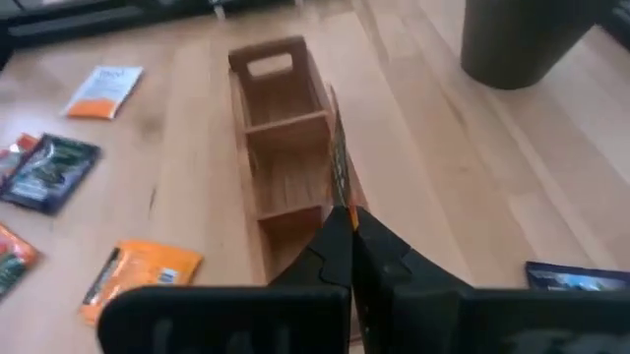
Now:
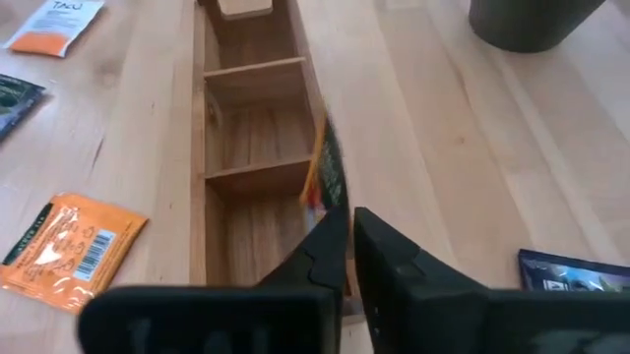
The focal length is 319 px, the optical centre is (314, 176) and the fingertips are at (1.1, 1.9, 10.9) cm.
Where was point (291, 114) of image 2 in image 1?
[316, 159]
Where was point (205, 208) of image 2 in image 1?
[261, 248]
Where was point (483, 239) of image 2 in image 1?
[493, 255]
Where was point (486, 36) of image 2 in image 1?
[477, 76]
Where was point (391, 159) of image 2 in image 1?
[406, 190]
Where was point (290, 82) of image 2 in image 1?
[317, 133]
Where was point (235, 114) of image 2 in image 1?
[268, 160]
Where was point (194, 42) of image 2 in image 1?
[233, 104]
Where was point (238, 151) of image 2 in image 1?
[277, 195]
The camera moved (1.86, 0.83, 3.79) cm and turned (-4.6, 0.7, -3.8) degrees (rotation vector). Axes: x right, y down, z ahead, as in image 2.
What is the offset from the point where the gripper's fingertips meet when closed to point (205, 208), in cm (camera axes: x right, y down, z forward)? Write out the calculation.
Match in image 1: (261, 248)
Lens distortion: small
Corrected for the turn = (261, 248) rotated by (4.6, -0.7, 3.8) degrees = (254, 218)
Disparity in x = 254 - 205 = 49 px
Pixels from centre = 254 - 314 = -60 px
Depth = (focal length × move right - pixels from centre × move ahead) / disparity = (319 × 1.86 - (-60) × 3.79) / 49 = (593.34 - (-227.4)) / 49 = 820.74 / 49 = 16.7 cm
Right of the camera = (x - centre x) × depth / focal length = (205 - 314) × 16.7 / 319 = -5.7 cm
Down from the camera = (y - centre y) × depth / focal length = (208 - 176) × 16.7 / 319 = 1.7 cm
Offset = (right, down, depth) - fingertips = (-5.7, 1.7, 16.7) - (1.1, 1.9, 10.9) = (-6.8, -0.2, 5.8) cm
Between the fingers? no
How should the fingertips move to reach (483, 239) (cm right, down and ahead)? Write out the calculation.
Match in image 1: (493, 255)
Lens distortion: small
Corrected for the turn = (493, 255) rotated by (4.6, -0.7, 3.8) degrees = (480, 239)
Disparity in x = 480 - 483 = -3 px, too small to triangulate
Estimated depth ≈ 19.6 cm
Right of the camera = (x - centre x) × depth / focal length = (483 - 314) × 19.6 / 319 = 10.4 cm
Down from the camera = (y - centre y) × depth / focal length = (239 - 176) × 19.6 / 319 = 3.9 cm
Offset = (right, down, depth) - fingertips = (10.4, 3.9, 19.6) - (1.1, 1.9, 10.9) = (9.3, 2.0, 8.7) cm
Between the fingers? no
